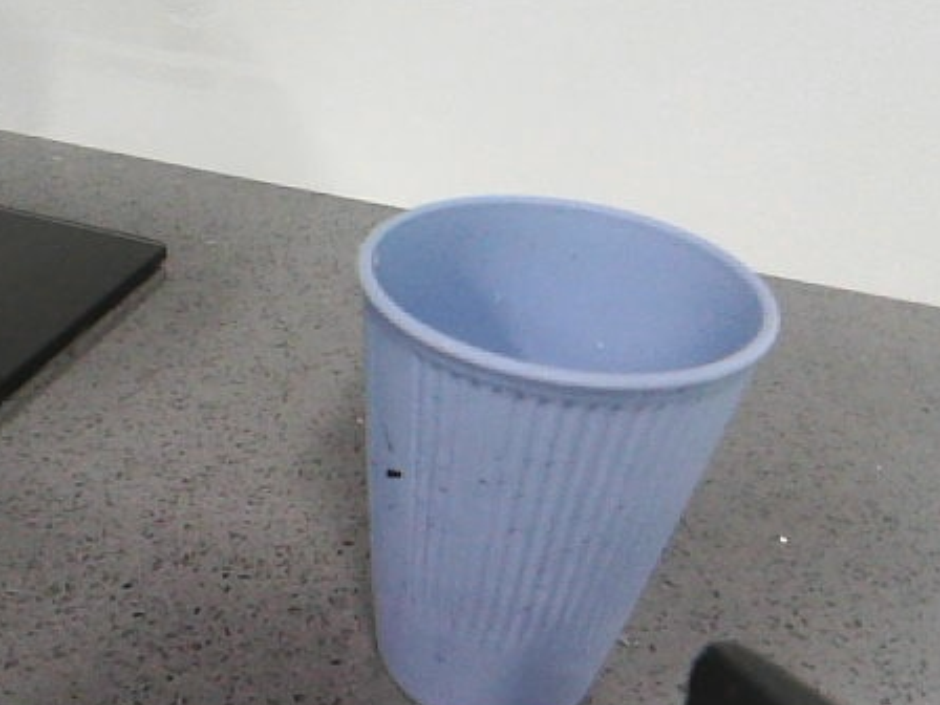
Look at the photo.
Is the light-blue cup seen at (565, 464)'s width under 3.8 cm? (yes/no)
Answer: no
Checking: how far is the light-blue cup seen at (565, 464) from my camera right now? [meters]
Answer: 0.183 m
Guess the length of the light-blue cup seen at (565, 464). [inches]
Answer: 4.7 in
